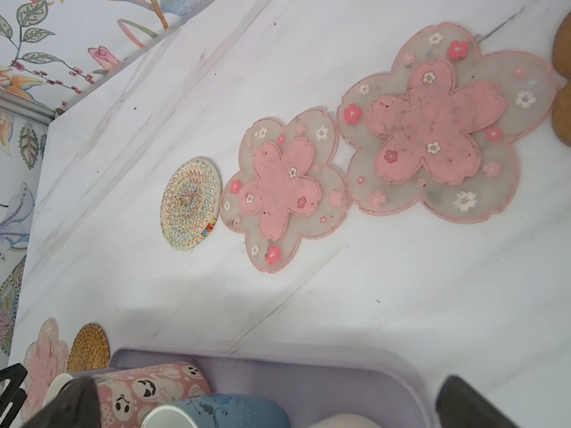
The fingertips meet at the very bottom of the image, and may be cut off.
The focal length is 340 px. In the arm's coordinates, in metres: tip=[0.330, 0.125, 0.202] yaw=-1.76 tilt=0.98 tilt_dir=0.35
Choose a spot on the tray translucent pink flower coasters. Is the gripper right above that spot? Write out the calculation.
Tray translucent pink flower coasters: pixel (446, 121)
Where the gripper would land: (425, 350)
Offset right in the picture: about 0.039 m
Offset up in the picture: about 0.152 m
Picture right, in the arm's axes = (cos(yaw), sin(yaw)) = (cos(-1.76), sin(-1.76)) = (-0.188, -0.982)
Picture up, in the arm's axes = (-sin(yaw), cos(yaw)) = (0.982, -0.188)
Move = offset right * picture right + offset up * picture up = 0.039 * (-0.188, -0.982) + 0.152 * (0.982, -0.188) = (0.142, -0.067) m
Goal = tip + move = (0.330, 0.125) + (0.142, -0.067) = (0.472, 0.058) m
Length of the move = sqrt(0.142^2 + (-0.067)^2) = 0.157 m
Lined up (within 0.02 m)? 0.157 >= 0.02, so no
